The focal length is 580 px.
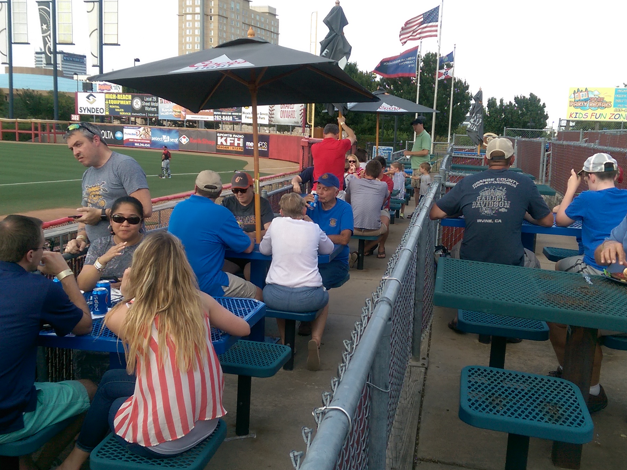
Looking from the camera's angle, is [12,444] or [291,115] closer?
[12,444]

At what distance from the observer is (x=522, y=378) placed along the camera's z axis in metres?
3.07

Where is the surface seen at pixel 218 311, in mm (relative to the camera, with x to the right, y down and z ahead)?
(-490, 392, 2987)

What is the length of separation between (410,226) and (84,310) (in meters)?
1.97

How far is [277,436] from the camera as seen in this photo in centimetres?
388

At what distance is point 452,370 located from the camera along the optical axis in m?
4.79

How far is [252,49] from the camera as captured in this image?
549 centimetres

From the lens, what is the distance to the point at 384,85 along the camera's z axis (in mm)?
51747

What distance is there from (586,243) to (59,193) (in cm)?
1793

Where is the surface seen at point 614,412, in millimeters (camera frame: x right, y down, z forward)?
(2152, 1274, 4070)

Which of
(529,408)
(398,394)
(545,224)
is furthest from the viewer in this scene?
(545,224)

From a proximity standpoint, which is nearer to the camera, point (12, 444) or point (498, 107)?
point (12, 444)

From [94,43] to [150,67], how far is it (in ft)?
193

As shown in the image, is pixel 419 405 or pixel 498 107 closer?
pixel 419 405

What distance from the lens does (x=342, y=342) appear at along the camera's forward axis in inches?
223

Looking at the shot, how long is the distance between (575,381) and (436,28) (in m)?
19.4

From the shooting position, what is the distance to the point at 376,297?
91.6 inches

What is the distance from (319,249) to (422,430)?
1.82 metres

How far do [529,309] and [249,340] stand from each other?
2.39m

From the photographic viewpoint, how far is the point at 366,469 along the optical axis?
2.05 m

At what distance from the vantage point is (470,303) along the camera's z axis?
2879 millimetres

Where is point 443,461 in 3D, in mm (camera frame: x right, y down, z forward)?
(789, 1369, 3469)

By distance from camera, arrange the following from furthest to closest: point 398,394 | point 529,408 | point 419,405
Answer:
point 419,405 > point 398,394 > point 529,408
